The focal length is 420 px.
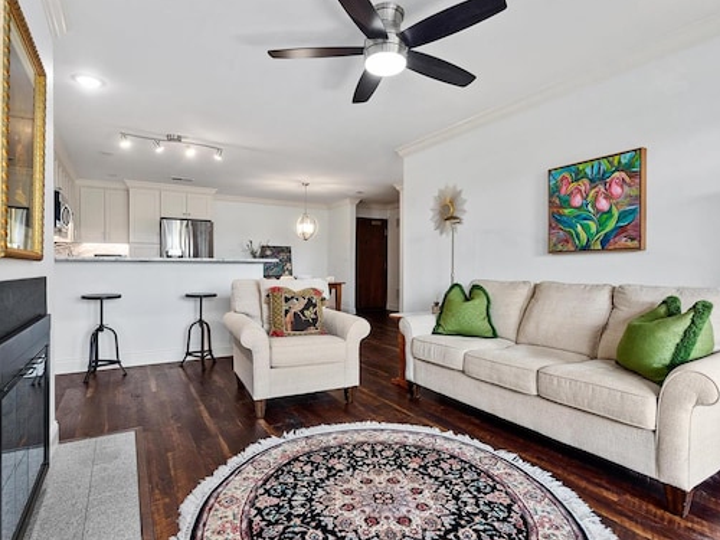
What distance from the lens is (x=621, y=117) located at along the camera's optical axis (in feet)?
9.56

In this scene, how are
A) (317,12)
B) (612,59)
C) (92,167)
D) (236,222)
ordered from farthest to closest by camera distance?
(236,222)
(92,167)
(612,59)
(317,12)

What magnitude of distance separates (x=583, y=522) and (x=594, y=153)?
8.03ft

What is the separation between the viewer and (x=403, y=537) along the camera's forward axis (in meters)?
1.59

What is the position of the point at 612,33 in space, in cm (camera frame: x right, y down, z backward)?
(153, -143, -256)

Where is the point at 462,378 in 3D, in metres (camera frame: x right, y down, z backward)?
(0.70, 0.74, -2.87)

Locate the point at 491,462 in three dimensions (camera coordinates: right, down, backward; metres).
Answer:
(0.69, 1.01, -2.20)

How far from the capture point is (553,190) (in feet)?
10.9

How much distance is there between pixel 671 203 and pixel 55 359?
5216mm

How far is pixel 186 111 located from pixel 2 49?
2.76m

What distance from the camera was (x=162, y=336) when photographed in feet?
14.7

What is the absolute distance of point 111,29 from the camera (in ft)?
8.08

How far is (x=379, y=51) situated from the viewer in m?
2.26

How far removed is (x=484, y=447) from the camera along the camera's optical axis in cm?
239

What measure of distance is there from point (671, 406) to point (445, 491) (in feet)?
3.42

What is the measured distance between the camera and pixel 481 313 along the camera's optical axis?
10.5 ft

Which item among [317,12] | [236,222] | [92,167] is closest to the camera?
[317,12]

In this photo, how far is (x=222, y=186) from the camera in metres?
7.23

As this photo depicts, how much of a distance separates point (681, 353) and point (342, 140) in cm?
368

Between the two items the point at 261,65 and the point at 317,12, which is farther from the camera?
the point at 261,65

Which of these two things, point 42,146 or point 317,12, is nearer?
point 42,146

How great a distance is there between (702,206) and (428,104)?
211cm

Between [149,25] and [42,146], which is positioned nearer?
[42,146]
